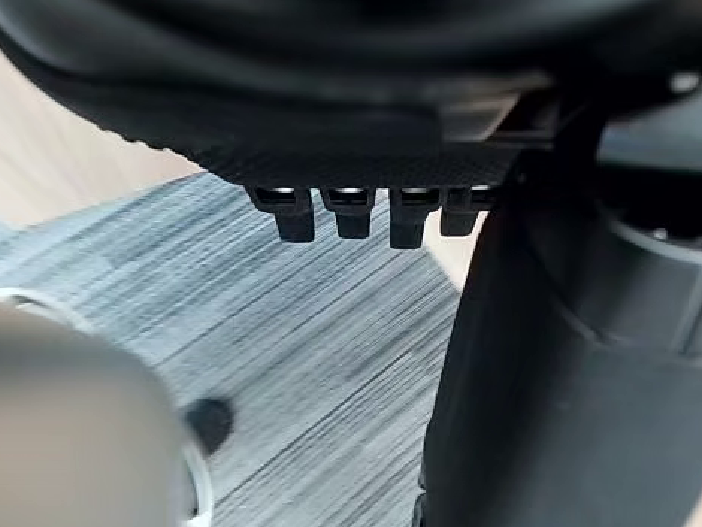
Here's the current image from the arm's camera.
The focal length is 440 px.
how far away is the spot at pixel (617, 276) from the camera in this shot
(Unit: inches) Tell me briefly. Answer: About 1.8 inches from the camera.
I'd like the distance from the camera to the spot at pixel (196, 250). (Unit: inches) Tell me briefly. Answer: 24.8 inches, roughly.
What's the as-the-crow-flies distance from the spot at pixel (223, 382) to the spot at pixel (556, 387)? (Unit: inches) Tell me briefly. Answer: Roughly 23.1 inches in a straight line.
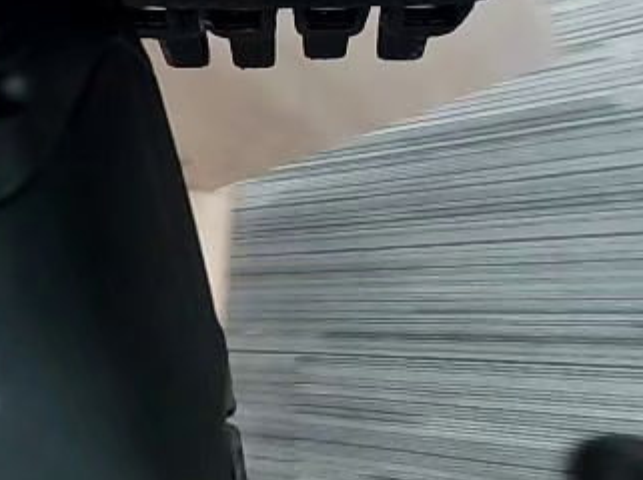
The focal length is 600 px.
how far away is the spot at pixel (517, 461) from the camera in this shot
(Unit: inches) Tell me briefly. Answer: About 23.5 inches from the camera.
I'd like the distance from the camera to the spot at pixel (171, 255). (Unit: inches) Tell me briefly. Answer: 2.7 inches, roughly.
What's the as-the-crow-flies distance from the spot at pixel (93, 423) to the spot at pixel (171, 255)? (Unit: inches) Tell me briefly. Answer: Roughly 0.7 inches in a straight line.
